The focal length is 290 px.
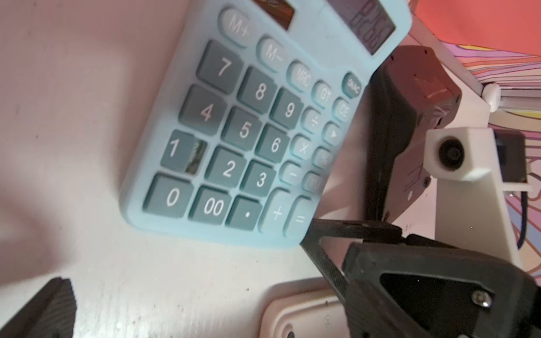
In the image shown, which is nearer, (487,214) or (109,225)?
(109,225)

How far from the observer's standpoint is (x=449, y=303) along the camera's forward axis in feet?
0.581

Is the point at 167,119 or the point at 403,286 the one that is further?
the point at 403,286

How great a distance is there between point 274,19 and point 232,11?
0.84 inches

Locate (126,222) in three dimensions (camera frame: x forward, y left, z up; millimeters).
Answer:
(117, 60, -20)

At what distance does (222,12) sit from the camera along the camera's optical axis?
105 millimetres

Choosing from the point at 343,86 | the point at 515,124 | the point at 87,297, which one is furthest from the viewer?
the point at 515,124

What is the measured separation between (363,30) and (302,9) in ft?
0.153

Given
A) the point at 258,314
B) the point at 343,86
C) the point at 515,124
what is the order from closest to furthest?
the point at 343,86, the point at 258,314, the point at 515,124

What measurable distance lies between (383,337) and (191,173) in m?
0.078

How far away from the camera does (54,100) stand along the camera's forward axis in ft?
0.287

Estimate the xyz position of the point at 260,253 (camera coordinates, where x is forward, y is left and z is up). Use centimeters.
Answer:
(18.4, 0.8, -4.6)

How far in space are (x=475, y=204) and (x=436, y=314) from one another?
75 mm

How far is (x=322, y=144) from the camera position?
17.3 cm

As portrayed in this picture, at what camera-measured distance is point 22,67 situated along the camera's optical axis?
0.079 metres

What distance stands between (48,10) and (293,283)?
7.84 inches

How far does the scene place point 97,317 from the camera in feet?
0.380

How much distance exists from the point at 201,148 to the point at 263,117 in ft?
0.110

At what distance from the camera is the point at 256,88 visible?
0.412 ft

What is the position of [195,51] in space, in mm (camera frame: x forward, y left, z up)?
(105, 29, 42)

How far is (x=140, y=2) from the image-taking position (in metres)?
0.102

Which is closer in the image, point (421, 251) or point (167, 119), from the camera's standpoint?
point (167, 119)

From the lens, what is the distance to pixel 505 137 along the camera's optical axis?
0.213 m
